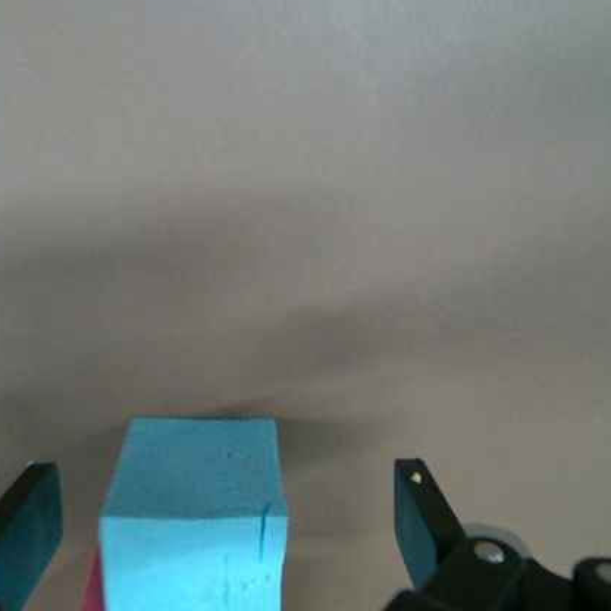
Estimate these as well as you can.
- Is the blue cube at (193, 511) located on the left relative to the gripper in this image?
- Yes.
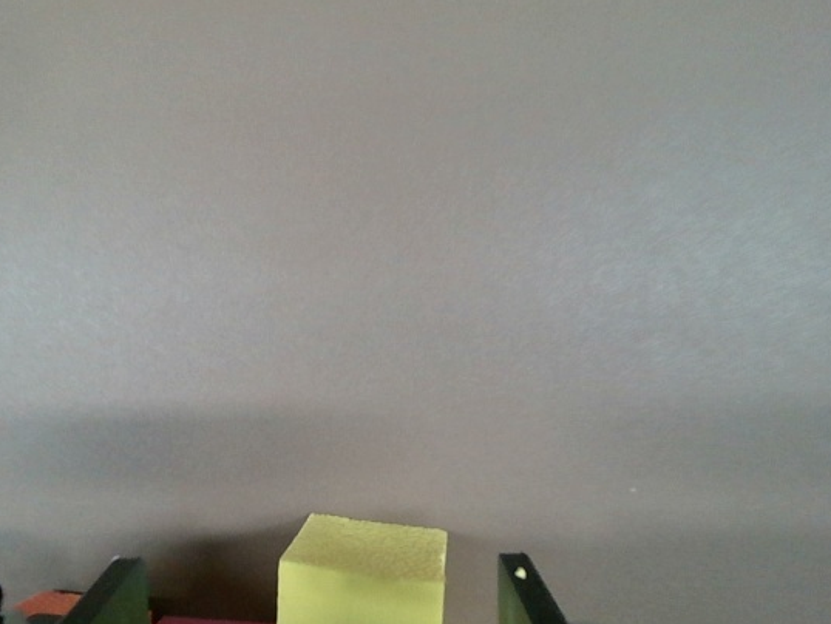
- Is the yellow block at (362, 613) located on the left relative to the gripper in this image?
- No.
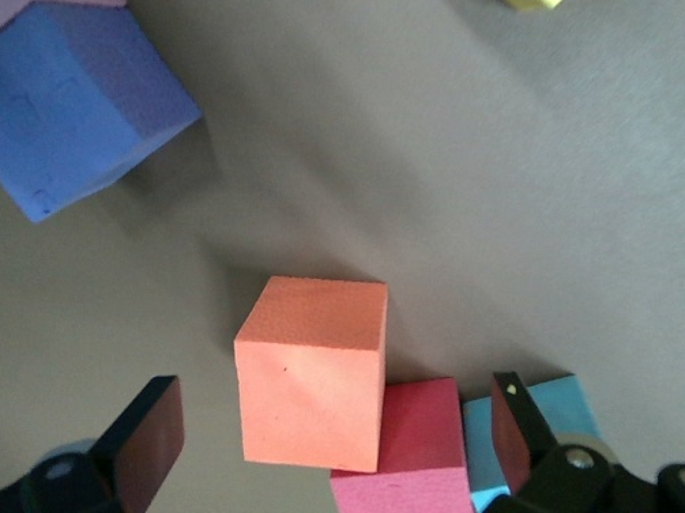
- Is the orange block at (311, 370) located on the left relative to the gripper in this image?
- Yes.
